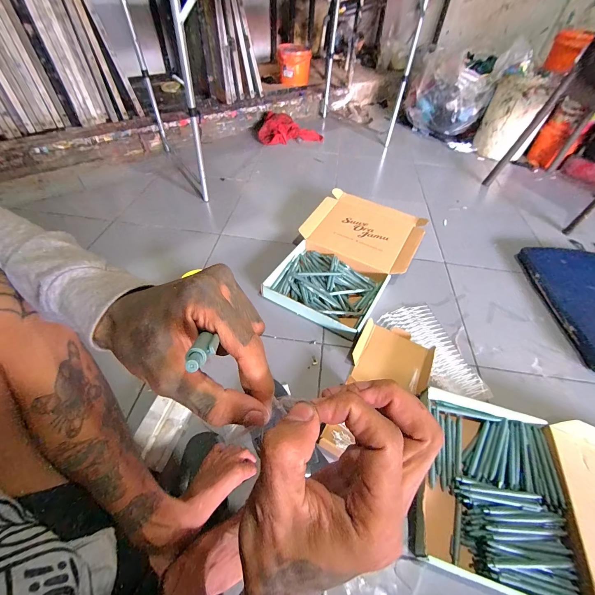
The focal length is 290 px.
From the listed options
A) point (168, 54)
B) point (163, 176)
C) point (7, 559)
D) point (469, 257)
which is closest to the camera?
point (7, 559)

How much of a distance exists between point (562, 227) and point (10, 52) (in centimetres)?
214.1

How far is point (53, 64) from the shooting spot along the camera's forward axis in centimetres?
108.0

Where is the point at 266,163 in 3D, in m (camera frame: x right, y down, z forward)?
(-0.152, -0.662, 1.417)

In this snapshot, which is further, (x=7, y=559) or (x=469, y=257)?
(x=469, y=257)

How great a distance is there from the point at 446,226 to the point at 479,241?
0.418 feet

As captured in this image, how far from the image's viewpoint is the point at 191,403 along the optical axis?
16.2 cm

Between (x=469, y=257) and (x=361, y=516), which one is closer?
(x=361, y=516)

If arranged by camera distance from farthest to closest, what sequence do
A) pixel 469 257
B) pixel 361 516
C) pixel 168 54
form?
1. pixel 168 54
2. pixel 469 257
3. pixel 361 516

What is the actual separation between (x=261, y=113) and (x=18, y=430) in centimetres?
172.1

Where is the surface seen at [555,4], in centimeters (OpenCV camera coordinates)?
(125.9, -143.0, 139.6)

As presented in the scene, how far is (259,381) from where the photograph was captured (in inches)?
6.84

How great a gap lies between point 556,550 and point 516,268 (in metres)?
0.79

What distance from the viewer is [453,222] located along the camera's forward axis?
1.14 meters

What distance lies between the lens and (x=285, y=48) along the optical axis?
5.328ft

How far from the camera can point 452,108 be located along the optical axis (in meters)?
1.46

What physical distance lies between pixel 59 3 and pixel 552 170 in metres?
2.22

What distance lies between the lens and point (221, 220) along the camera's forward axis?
111.8 cm

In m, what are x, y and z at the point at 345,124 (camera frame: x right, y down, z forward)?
(0.294, -1.068, 1.768)

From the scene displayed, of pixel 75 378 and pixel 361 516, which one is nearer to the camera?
pixel 361 516

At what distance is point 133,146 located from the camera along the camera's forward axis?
1.30 metres

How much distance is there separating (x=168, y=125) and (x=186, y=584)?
62.18 inches

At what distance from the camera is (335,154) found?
1.48 metres
